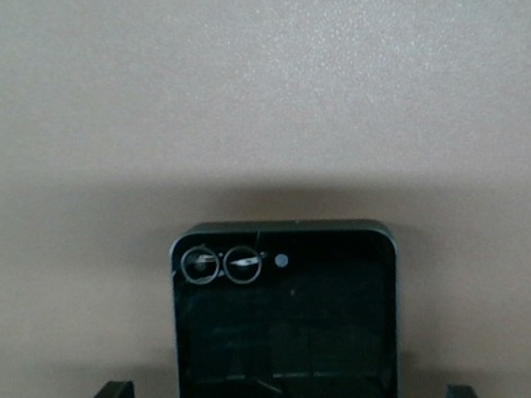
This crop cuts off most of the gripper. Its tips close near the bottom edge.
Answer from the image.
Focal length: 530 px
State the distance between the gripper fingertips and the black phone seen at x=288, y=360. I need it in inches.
0.7in
